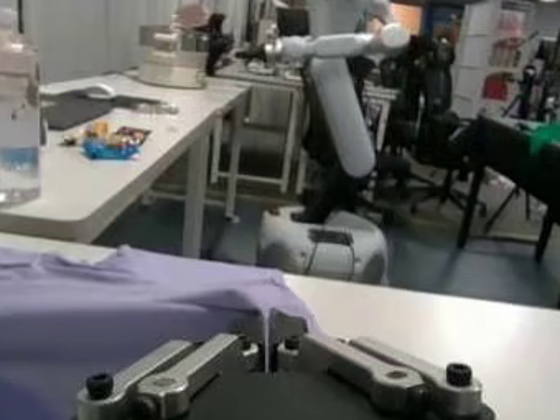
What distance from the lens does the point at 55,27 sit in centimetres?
328.8

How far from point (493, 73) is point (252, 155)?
2341 millimetres

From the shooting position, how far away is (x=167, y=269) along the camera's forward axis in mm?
553

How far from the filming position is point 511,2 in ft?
15.806

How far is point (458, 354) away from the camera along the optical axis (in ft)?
1.520

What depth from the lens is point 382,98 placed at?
3.691 meters

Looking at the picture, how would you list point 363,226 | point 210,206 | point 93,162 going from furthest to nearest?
point 210,206 > point 363,226 > point 93,162

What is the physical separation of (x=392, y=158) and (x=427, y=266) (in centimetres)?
85.6

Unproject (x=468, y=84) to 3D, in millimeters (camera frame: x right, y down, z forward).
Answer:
(1724, -1138, 5054)

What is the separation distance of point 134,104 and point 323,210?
1.105 m

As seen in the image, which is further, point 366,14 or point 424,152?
point 424,152

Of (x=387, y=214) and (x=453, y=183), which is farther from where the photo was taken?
(x=453, y=183)

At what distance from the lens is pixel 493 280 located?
2765 millimetres

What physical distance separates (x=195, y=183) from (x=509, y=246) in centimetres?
224.6

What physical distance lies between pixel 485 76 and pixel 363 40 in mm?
3518

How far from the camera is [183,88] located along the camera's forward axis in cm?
220.5

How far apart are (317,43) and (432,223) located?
1952mm

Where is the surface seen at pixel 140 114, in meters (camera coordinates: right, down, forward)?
(-0.370, -0.251, 1.465)

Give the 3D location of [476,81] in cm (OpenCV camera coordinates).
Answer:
(178.5, -115.9, 501.5)

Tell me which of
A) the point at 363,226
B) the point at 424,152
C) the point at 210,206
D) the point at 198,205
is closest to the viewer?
the point at 198,205

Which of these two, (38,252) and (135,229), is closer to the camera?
(38,252)

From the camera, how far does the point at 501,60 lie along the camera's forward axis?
4.930 metres

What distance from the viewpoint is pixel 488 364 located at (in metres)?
0.455
